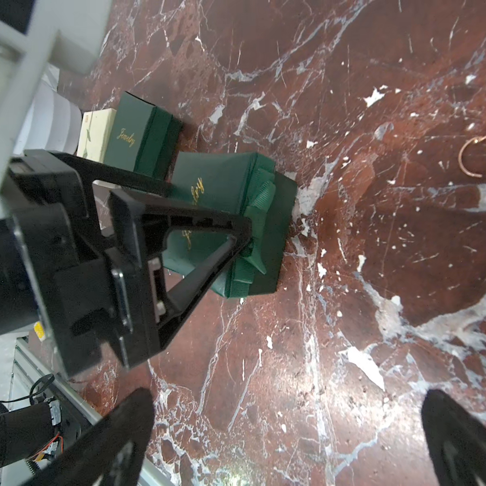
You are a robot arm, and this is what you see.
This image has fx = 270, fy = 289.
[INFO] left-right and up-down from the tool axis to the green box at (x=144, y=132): left by 0.145 m / up by 0.058 m
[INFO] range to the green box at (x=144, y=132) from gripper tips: 0.281 m
